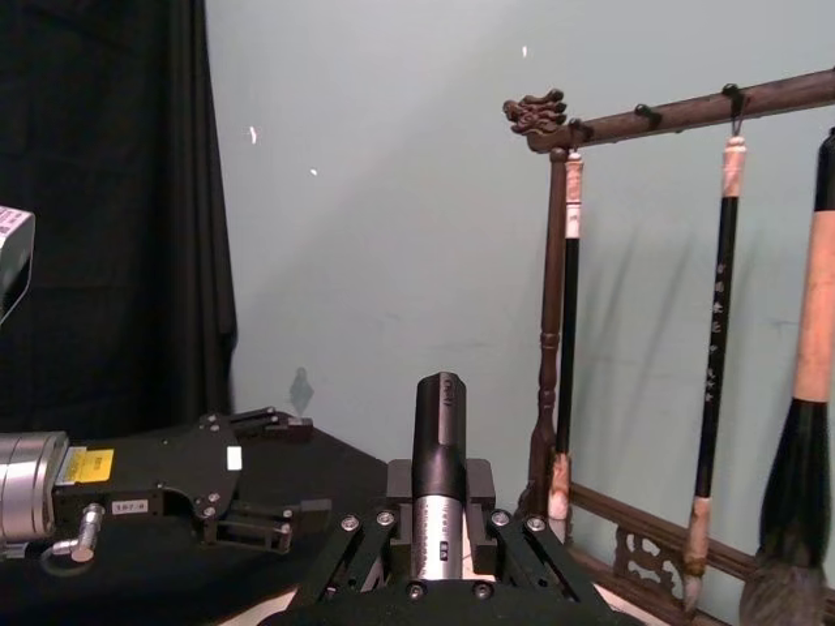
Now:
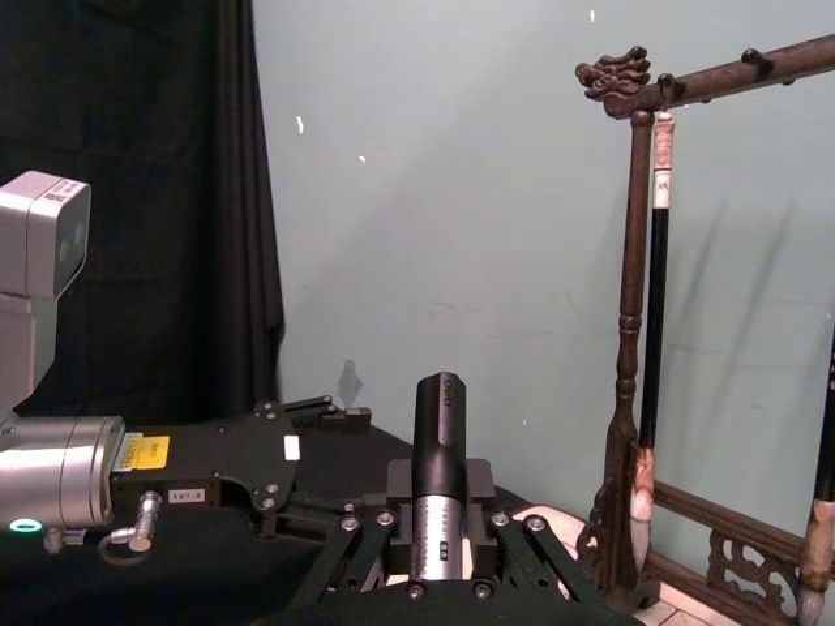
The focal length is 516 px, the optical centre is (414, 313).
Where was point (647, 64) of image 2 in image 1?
[563, 106]
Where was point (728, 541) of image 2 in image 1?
[631, 535]
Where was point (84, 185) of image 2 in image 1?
[28, 215]
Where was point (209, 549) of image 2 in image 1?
[155, 558]
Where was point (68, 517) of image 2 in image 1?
[9, 530]
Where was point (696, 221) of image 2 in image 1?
[614, 244]
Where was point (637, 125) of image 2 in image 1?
[555, 161]
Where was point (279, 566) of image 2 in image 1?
[225, 572]
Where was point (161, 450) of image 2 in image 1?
[105, 463]
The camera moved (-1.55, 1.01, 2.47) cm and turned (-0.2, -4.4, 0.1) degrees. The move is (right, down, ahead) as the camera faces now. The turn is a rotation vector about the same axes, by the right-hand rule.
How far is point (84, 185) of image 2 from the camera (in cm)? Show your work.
In image 1: (28, 215)
Lens distortion: small
With the camera's turn undone = (28, 215) rotated by (0.2, 4.4, -0.1) degrees = (86, 219)
Parallax in y = 219 − 185 = 34 px
Pixels from centre = 219 − 313 = -94 px
Depth = (focal length × move down − pixels from centre × move ahead) / parallax = (516 × 1.01 − (-94) × 2.47) / 34 = (521.16 − (-232.18)) / 34 = 753.34 / 34 = 22.2 cm
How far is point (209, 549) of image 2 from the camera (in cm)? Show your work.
In image 1: (155, 558)
Lens distortion: small
With the camera's turn undone = (155, 558) rotated by (0.2, 4.4, -0.1) degrees = (204, 548)
Parallax in x = 204 − 209 = -5 px, too small to triangulate
Depth by eye ≈ 42.9 cm
